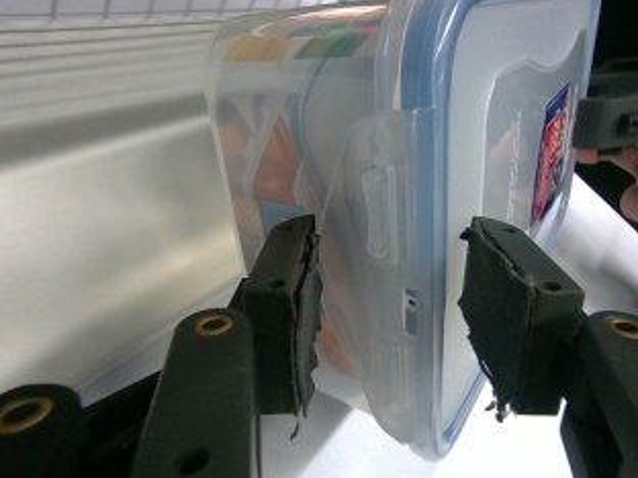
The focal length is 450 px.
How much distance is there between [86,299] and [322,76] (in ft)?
0.353

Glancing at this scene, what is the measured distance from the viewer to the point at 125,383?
151mm

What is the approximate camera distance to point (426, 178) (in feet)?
0.284

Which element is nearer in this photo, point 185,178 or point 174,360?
point 174,360

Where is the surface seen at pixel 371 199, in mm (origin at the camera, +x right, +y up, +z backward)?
(11, 9, -95)

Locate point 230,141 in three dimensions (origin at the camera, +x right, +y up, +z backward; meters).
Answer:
(-0.025, 0.028, -0.131)

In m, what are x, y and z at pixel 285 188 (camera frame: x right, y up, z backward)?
(-0.009, 0.013, -0.119)

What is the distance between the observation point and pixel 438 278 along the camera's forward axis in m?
0.097

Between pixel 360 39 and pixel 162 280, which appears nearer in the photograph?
pixel 360 39

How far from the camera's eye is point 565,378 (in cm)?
7.2

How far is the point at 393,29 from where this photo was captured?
82mm

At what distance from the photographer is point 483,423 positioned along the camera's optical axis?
0.675ft

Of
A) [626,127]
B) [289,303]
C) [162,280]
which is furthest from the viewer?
[626,127]

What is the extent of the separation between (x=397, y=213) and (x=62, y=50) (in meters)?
0.194

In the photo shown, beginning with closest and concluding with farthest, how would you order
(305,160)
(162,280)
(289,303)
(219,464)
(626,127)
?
1. (219,464)
2. (289,303)
3. (305,160)
4. (162,280)
5. (626,127)

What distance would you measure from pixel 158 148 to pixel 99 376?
0.100 metres

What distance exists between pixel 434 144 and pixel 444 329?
0.044 m

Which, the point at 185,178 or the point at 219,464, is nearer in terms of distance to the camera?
the point at 219,464

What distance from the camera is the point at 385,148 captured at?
8.8 centimetres

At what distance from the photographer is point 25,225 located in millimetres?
154

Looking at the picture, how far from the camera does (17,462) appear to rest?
52 millimetres

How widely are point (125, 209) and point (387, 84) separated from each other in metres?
0.127

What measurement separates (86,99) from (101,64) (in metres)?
0.027
